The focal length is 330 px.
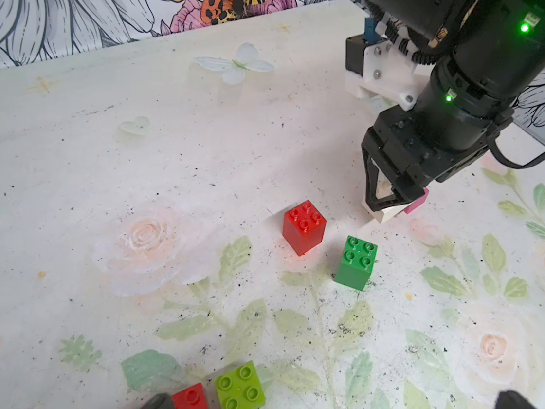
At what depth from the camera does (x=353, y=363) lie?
0.909 feet

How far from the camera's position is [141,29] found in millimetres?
596

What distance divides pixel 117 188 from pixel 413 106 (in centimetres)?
31.6

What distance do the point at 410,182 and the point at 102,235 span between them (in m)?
0.297

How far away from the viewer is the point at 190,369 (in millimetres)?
281

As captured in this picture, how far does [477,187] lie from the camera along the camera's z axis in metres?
0.407

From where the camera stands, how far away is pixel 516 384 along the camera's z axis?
0.258 meters

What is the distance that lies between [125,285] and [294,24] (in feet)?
1.709

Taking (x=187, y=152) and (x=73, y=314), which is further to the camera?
(x=187, y=152)

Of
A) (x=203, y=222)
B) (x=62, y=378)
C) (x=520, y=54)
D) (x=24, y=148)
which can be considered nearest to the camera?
(x=520, y=54)

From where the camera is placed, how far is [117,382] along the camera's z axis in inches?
10.94

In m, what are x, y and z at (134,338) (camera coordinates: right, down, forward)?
(-0.111, 0.107, 0.298)

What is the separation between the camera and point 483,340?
284 mm

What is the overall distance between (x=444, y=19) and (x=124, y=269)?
12.74 inches

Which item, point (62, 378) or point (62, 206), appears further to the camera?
point (62, 206)

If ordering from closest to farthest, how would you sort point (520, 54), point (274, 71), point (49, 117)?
point (520, 54), point (49, 117), point (274, 71)

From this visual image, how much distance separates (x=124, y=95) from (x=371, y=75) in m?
0.342

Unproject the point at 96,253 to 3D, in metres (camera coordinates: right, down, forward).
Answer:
(-0.160, 0.045, 0.348)

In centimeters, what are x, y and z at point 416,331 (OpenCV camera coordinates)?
(14.0, 11.6, 29.1)

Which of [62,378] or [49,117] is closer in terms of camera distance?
[62,378]

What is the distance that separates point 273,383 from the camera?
0.272 metres

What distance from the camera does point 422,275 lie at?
327mm

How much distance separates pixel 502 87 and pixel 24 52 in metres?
0.599
